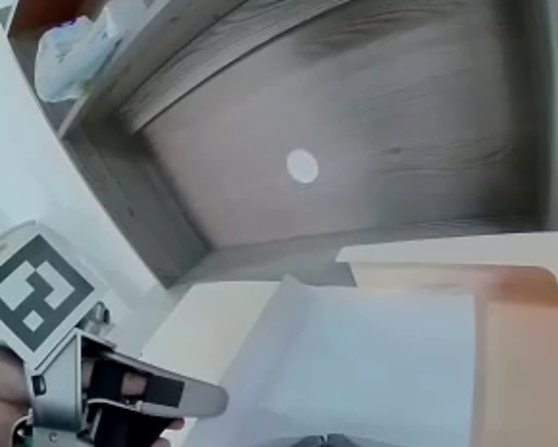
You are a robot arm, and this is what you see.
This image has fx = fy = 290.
1. How far from the camera would you say the paper at 366,353 is? Tell me briefly.
Around 22.7 cm.
2. which is deeper the point at 185,81 or the point at 79,386
Answer in a sentence.
The point at 185,81 is the more distant one.
3. Estimate the camera's range to the point at 339,420. Answer in a sentence.
I'd say 18.1 cm.
4. Taking depth into account, what's the distance between the paper at 366,353 and the point at 185,81? Answer in a sentence.
I'd say 43.6 cm.
5. What's the 3D distance the point at 339,420 to the point at 391,415? Answer in a sentence.
It's about 4.1 cm.
6. Range to the point at 328,417? Tell me briefly.
Estimated at 18.8 cm.
